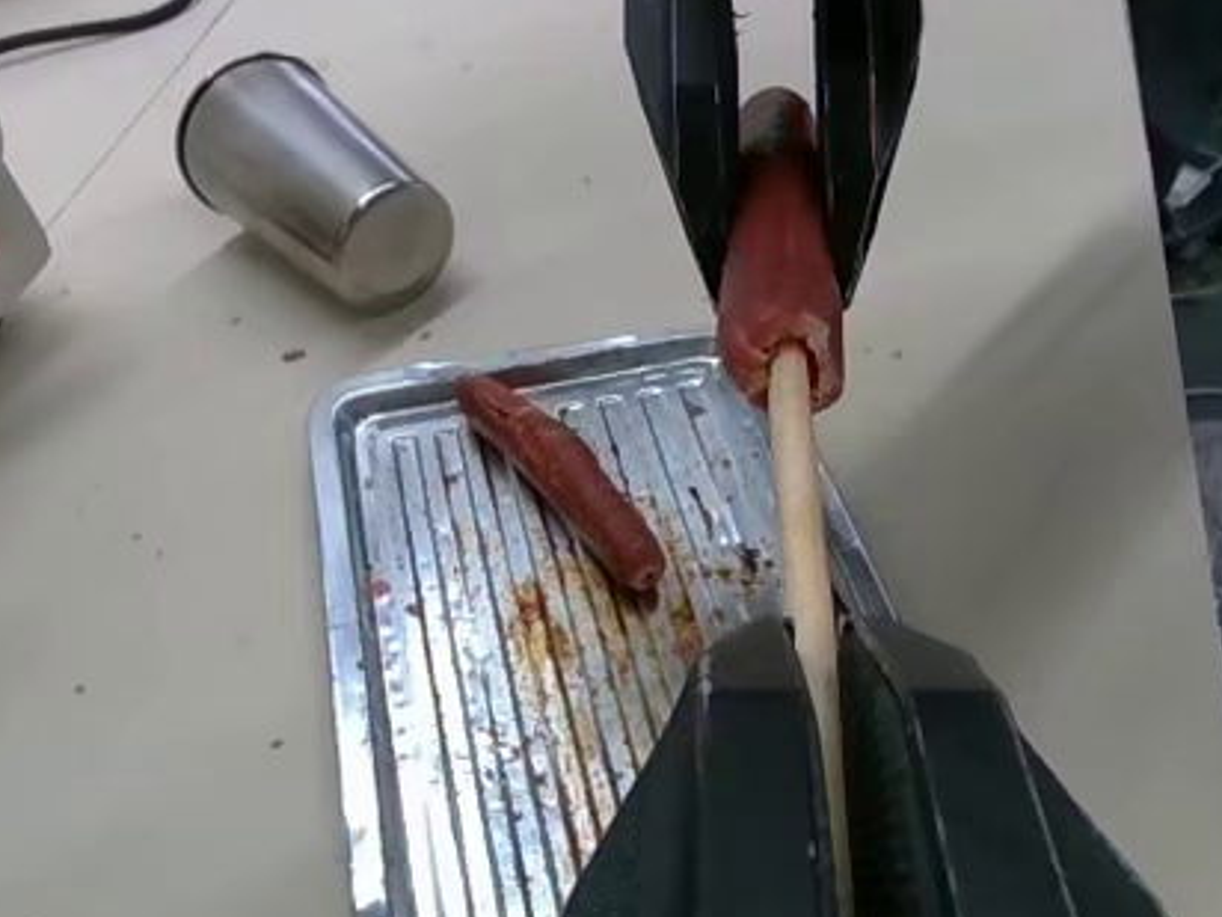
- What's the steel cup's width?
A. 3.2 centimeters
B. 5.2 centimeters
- B.
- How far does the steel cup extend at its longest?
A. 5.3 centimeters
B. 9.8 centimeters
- B.
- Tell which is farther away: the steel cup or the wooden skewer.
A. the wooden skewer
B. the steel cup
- B.
